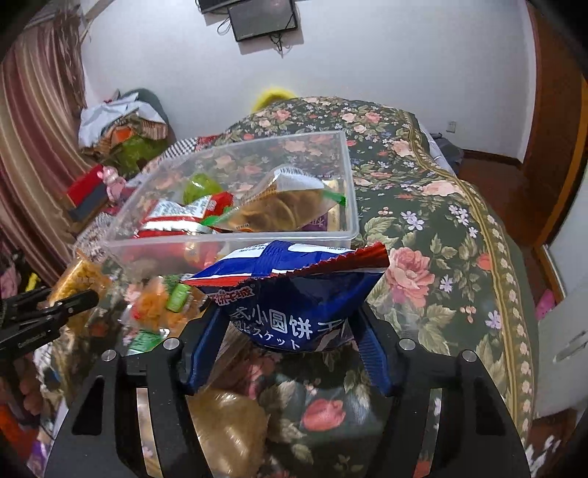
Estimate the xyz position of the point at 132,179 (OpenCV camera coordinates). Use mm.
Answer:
(-840, -347, 987)

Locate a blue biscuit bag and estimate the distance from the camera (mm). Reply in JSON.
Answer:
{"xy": [294, 294], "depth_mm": 88}

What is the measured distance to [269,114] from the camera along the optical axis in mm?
597

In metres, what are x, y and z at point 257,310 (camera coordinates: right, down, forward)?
(-0.013, 0.029, 0.096)

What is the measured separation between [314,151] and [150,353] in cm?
24.4

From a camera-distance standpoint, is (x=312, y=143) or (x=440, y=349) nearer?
(x=440, y=349)

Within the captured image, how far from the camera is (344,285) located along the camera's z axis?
0.273 ft

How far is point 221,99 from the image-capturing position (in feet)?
4.373

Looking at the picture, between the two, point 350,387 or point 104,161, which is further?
point 104,161

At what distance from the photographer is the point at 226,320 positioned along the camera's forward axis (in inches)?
3.96

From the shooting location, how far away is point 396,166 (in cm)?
41.6

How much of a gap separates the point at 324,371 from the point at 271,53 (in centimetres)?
160.2

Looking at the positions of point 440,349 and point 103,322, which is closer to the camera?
point 440,349

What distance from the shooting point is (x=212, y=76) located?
3.928ft

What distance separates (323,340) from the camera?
0.099 meters

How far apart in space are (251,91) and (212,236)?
154.0cm

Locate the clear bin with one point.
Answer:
(235,239)

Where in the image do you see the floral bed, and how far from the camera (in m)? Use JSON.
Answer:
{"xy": [441, 235], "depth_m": 0.186}

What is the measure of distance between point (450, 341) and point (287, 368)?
5.18 inches

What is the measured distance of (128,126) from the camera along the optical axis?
1.164 m
